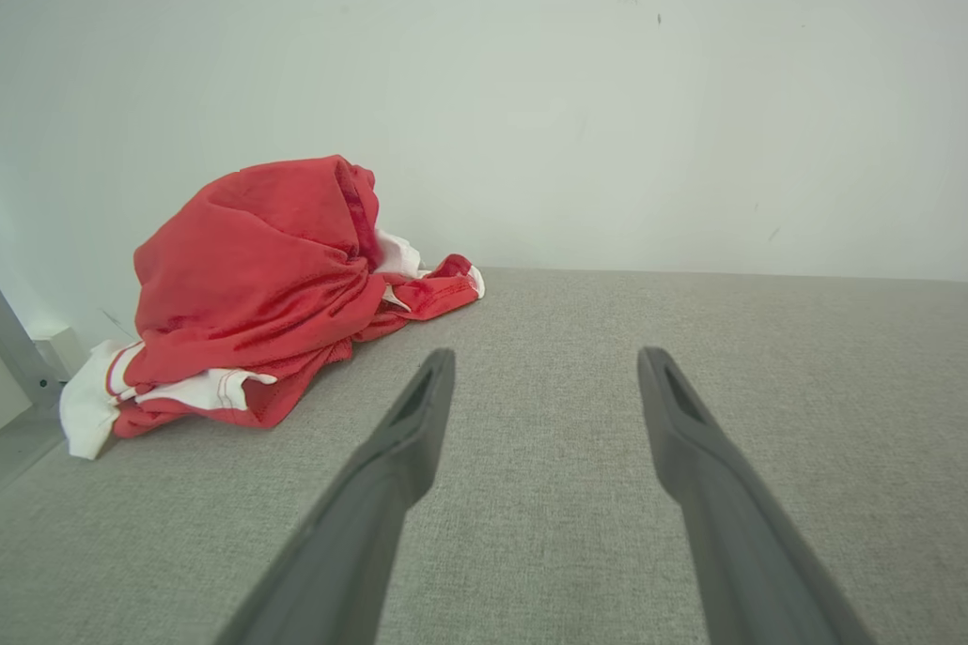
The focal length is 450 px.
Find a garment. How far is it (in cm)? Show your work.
Position in the image: (279, 281)
Edge pixels: (180, 210), (297, 399)
Size in pixels = √((297 - 180)² + (399 - 210)²) = 222 px
Actual size ≈ 13.7 cm
Distance from the camera = focal length · actual size / size in pixels = 450 · 13.7 / 222 = 27.8 cm
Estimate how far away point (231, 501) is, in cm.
22.9
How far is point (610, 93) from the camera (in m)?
0.547
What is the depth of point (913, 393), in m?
0.280
